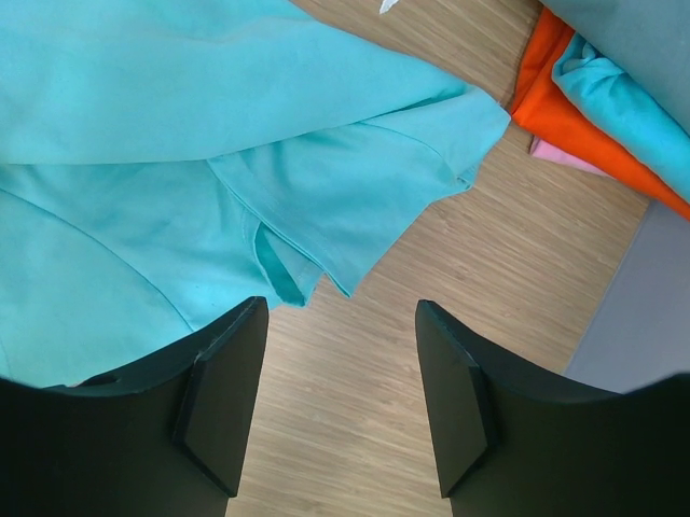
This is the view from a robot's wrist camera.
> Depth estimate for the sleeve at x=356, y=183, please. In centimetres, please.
32.0 centimetres from the camera.
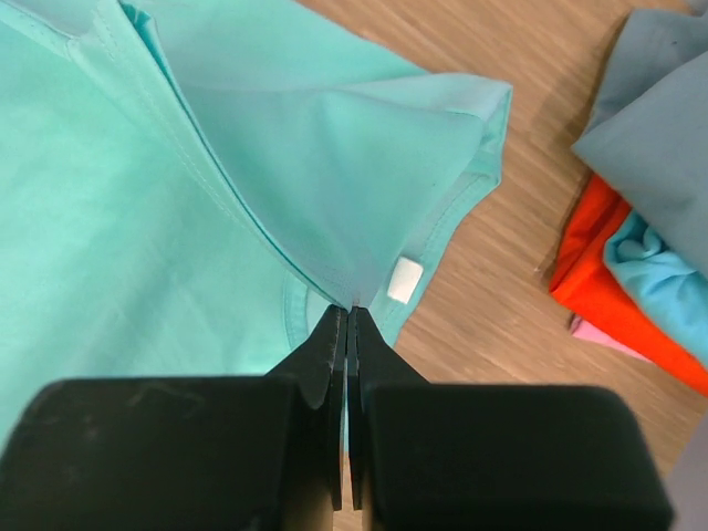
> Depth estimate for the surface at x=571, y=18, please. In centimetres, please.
28.3 centimetres from the camera.
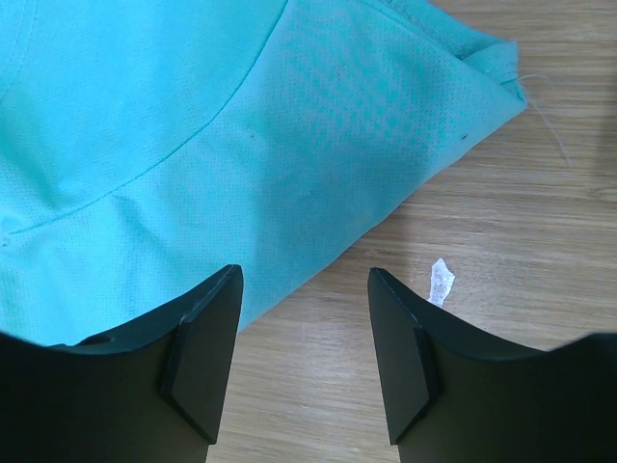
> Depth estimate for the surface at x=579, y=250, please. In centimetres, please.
16.0 centimetres from the camera.
